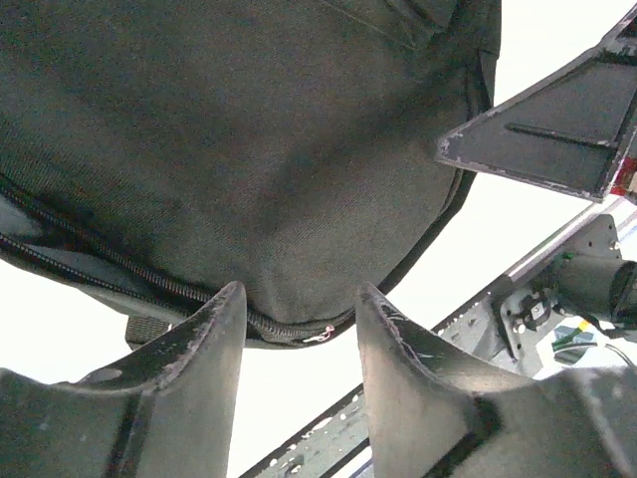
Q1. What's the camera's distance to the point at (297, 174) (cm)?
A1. 23.6

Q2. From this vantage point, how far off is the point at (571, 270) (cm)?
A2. 42.7

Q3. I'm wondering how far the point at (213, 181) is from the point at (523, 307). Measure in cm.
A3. 34.6

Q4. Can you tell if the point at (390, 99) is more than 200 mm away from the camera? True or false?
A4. True

